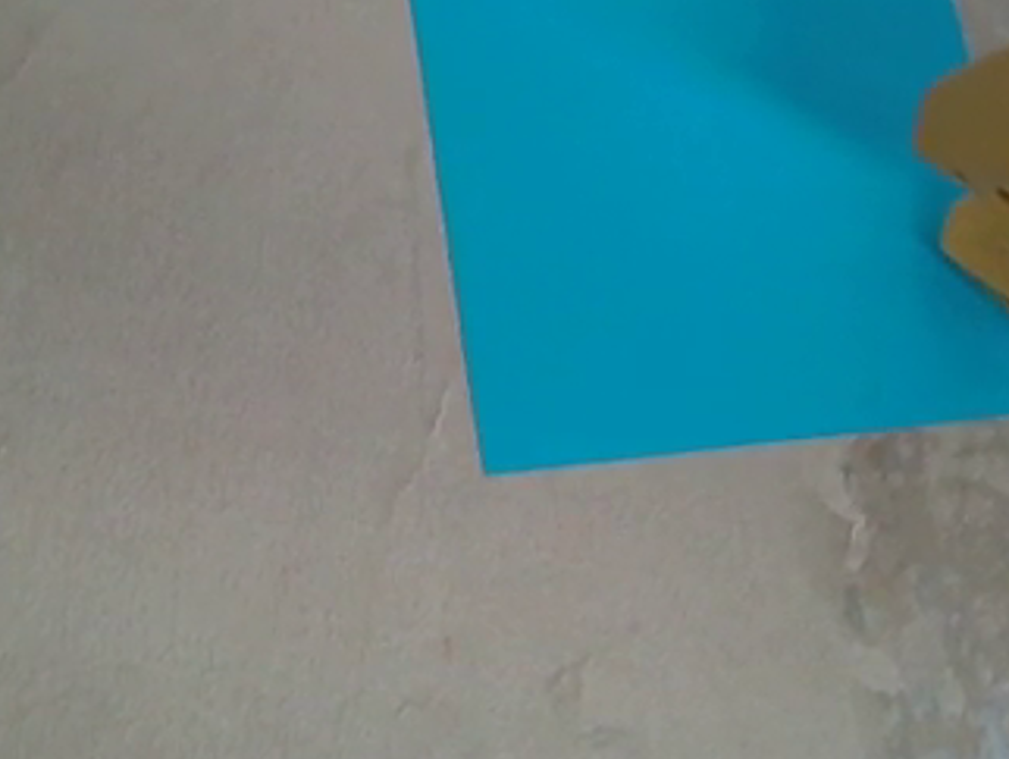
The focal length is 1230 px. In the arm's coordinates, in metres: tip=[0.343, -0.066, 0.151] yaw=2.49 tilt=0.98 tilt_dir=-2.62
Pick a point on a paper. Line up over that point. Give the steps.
Paper: at (684, 4)
Going straight down, the gripper lands at: (80, 724)
Error right in the picture: about 0.134 m
Error up in the picture: about 0.181 m
Picture right, in the arm's axes = (cos(yaw), sin(yaw)) = (cos(2.49), sin(2.49)) = (-0.795, 0.606)
Picture up, in the arm's axes = (-sin(yaw), cos(yaw)) = (-0.606, -0.795)
Move = error right * picture right + error up * picture up = 0.134 * (-0.795, 0.606) + 0.181 * (-0.606, -0.795) = (-0.216, -0.063) m
New position = tip + move = (0.343, -0.066) + (-0.216, -0.063) = (0.127, -0.129) m
Length of the move = sqrt((-0.216)^2 + (-0.063)^2) = 0.225 m
Lined up before moving (within 0.02 m)? 0.225 >= 0.02, so no
